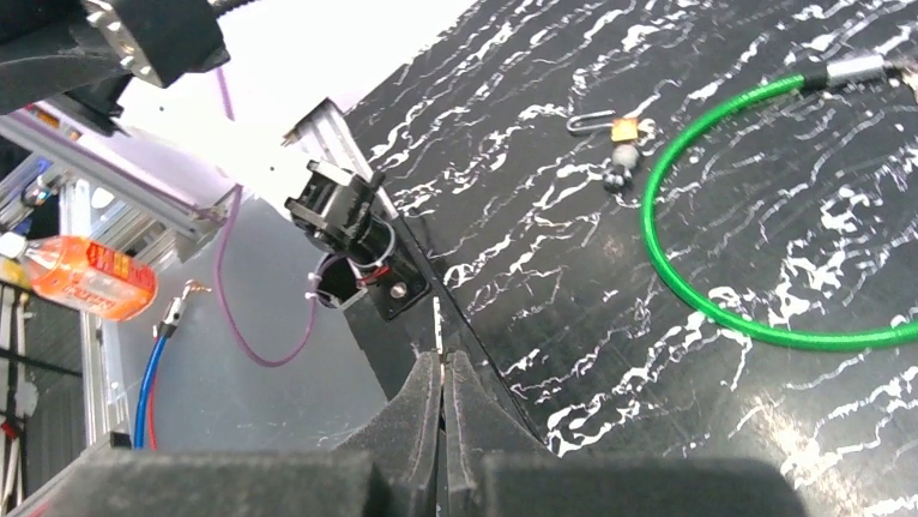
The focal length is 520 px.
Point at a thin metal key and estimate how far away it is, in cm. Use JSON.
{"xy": [917, 72], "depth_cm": 45.5}
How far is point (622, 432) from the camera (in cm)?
45.1
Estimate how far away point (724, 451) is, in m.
0.412
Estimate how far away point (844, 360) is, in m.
0.399
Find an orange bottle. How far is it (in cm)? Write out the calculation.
Position in the image: (80, 272)
Opposite edges: (63, 304), (87, 239)
Span in the image = sqrt((87 - 63)^2 + (304 - 239)^2) = 69 px
Physical span: about 10.2 cm
Depth = focal length * physical span / span in the image = 520 * 10.2 / 69 = 76.9 cm
